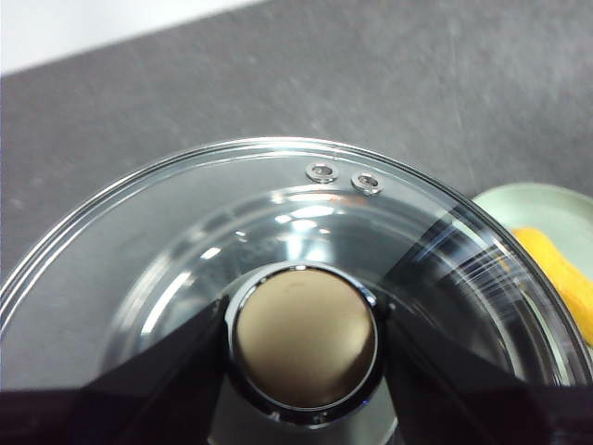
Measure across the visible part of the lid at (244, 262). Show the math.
Actual size ≈ 19.3 cm
Edges: (20, 264), (530, 260)
Size in pixels = √((530 - 20)² + (264 - 260)²) = 510 px
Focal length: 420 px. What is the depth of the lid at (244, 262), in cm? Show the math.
Distance = focal length · actual size / size in pixels = 420 · 19.3 / 510 = 15.9 cm
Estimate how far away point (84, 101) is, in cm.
53.4
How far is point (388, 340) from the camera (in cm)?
11.0
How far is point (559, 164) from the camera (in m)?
0.49
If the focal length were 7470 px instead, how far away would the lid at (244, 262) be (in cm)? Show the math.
Distance = focal length · actual size / size in pixels = 7470 · 19.3 / 510 = 282.7 cm
